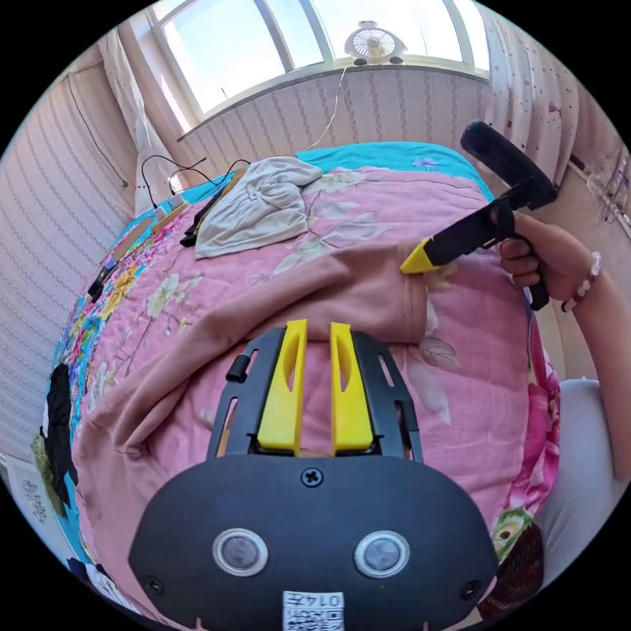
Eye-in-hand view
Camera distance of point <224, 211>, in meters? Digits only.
0.379

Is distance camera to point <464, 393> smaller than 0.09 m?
No

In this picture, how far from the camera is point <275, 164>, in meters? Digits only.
0.422

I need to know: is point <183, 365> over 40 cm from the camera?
No

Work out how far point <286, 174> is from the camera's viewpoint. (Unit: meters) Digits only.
0.389

